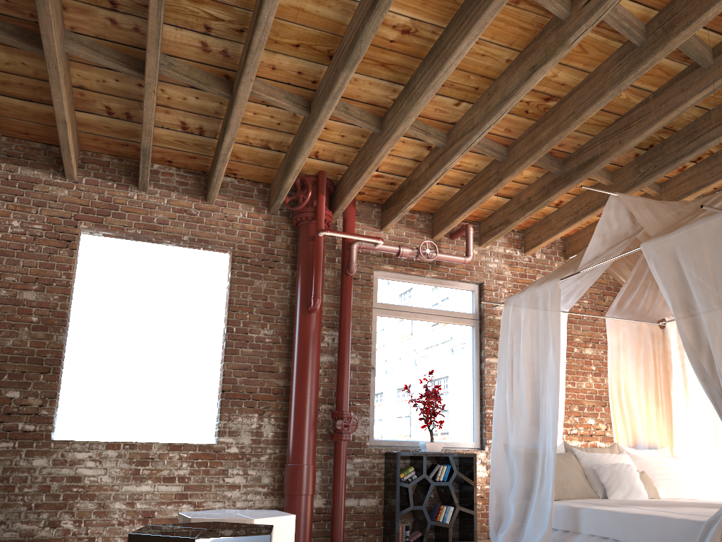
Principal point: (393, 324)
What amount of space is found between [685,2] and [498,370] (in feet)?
9.33

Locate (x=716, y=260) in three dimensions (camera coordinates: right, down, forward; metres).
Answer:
(1.76, -0.35, 3.38)

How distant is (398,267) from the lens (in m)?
6.46

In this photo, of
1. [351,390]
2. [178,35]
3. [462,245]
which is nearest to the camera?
[178,35]

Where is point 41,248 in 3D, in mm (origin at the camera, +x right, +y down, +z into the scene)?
(-2921, -634, 5184)

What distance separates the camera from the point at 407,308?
6.49 m

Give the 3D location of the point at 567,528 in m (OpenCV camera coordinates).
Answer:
(1.22, 1.41, 4.32)

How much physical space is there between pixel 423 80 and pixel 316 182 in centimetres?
188

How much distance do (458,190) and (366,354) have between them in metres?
1.87

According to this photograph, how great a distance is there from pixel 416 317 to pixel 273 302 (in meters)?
1.52

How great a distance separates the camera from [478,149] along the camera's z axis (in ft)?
17.2

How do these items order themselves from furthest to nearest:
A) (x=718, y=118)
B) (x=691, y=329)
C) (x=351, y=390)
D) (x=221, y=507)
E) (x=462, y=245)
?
1. (x=462, y=245)
2. (x=351, y=390)
3. (x=221, y=507)
4. (x=718, y=118)
5. (x=691, y=329)

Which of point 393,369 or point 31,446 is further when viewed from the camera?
point 393,369

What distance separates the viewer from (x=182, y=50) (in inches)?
166

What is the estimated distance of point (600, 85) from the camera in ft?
14.2

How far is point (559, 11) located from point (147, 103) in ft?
9.15

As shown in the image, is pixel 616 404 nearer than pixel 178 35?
No

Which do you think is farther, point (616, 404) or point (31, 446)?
point (616, 404)

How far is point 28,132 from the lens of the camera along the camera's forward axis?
516 centimetres

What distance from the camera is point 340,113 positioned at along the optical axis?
4.74 m

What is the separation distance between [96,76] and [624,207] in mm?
3937

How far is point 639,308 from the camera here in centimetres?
571

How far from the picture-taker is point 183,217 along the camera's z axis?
5691mm
